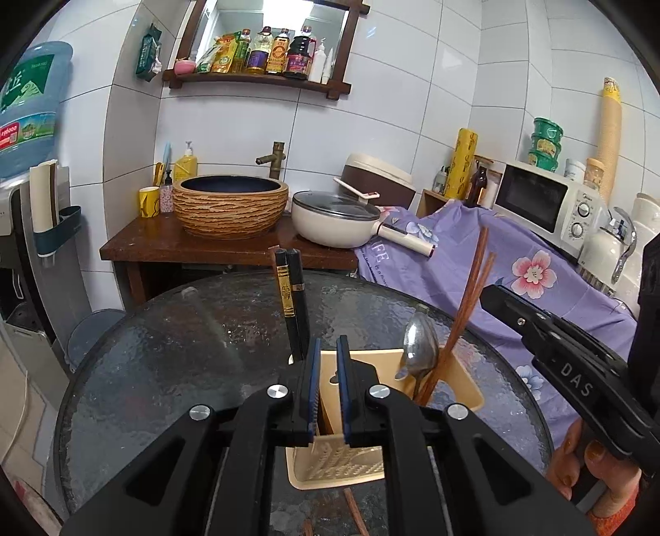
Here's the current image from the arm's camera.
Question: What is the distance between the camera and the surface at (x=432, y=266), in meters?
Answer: 0.718 meters

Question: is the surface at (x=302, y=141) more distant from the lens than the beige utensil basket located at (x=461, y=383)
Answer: Yes

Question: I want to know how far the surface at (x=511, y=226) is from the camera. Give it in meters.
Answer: 0.750 meters

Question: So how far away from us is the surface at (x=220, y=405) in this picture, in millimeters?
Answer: 270 millimeters

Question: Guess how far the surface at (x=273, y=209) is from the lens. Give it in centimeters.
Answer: 71.1 centimeters

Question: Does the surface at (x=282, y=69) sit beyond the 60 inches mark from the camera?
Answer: No

